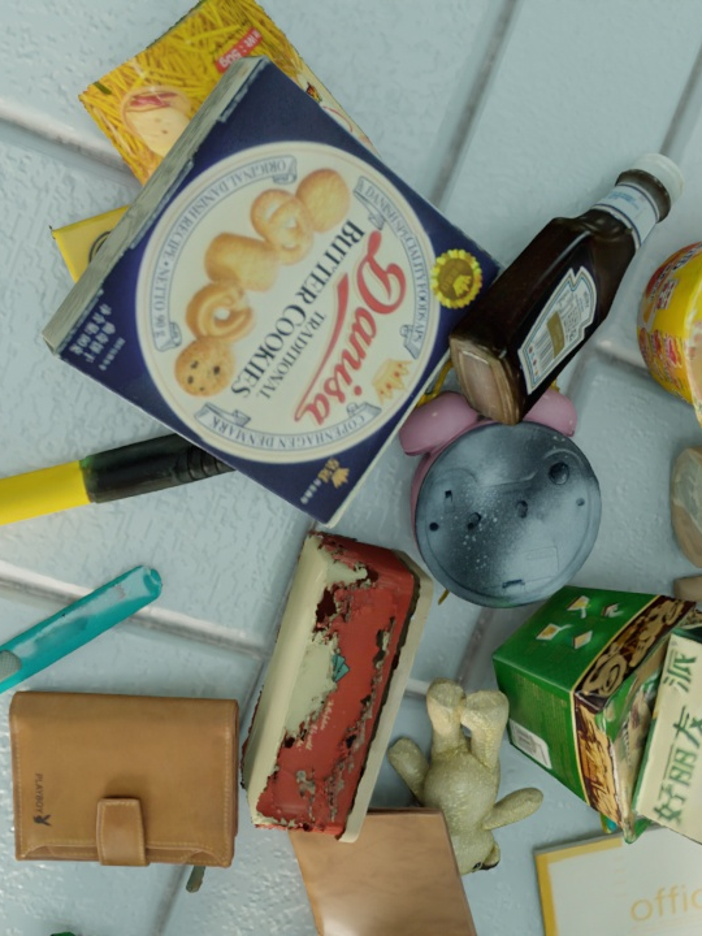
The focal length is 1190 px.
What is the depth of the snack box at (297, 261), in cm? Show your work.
Endpoints: (378, 159), (179, 436)
Actual size ≈ 18.3 cm
Size in pixels = √((378 - 179)² + (436 - 159)²) = 341 px
Depth = focal length × actual size / size in pixels = 1190 × 18.3 / 341 = 63.9 cm
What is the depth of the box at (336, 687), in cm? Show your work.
Endpoints: (376, 545), (293, 830)
Actual size ≈ 17.7 cm
Size in pixels = √((376 - 293)² + (830 - 545)²) = 297 px
Depth = focal length × actual size / size in pixels = 1190 × 17.7 / 297 = 70.9 cm
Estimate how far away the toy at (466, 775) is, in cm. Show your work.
Endpoints: (430, 683), (518, 822)
Actual size ≈ 10.3 cm
Size in pixels = √((518 - 430)² + (822 - 683)²) = 165 px
Depth = focal length × actual size / size in pixels = 1190 × 10.3 / 165 = 74.3 cm
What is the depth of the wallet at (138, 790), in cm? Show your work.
Endpoints: (11, 778), (237, 778)
Actual size ≈ 13.5 cm
Size in pixels = 237 - 11 = 226 px
Depth = focal length × actual size / size in pixels = 1190 × 13.5 / 226 = 71.1 cm
